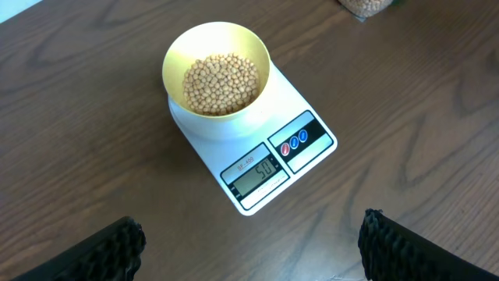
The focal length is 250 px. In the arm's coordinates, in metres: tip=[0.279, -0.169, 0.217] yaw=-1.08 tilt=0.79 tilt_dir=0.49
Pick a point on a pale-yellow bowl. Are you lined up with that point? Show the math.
Pale-yellow bowl: at (214, 38)
Spot straight below the gripper: (250, 229)
Gap right in the picture ~ -0.046 m
Gap up in the picture ~ 0.217 m
Picture right, in the arm's axes = (cos(yaw), sin(yaw)) = (cos(-1.08), sin(-1.08)) = (0.471, -0.882)
Picture up, in the arm's axes = (-sin(yaw), cos(yaw)) = (0.882, 0.471)
Move = gap right * picture right + gap up * picture up = -0.046 * (0.471, -0.882) + 0.217 * (0.882, 0.471) = (0.170, 0.143) m
Target = tip + move = (0.279, -0.169) + (0.170, 0.143) = (0.449, -0.026) m
Distance to move = sqrt(0.170**2 + 0.143**2) = 0.222 m
Lined up (within 0.02 m)? 0.222 >= 0.02, so no
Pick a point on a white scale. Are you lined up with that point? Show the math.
White scale: at (259, 160)
Spot straight below the gripper: (250, 229)
Gap right in the picture ~ 0.010 m
Gap up in the picture ~ 0.080 m
Picture right, in the arm's axes = (cos(yaw), sin(yaw)) = (cos(-1.08), sin(-1.08)) = (0.471, -0.882)
Picture up, in the arm's axes = (-sin(yaw), cos(yaw)) = (0.882, 0.471)
Move = gap right * picture right + gap up * picture up = 0.010 * (0.471, -0.882) + 0.080 * (0.882, 0.471) = (0.075, 0.029) m
Target = tip + move = (0.279, -0.169) + (0.075, 0.029) = (0.354, -0.140) m
Distance to move = sqrt(0.075**2 + 0.029**2) = 0.080 m
Lined up (within 0.02 m)? 0.080 >= 0.02, so no
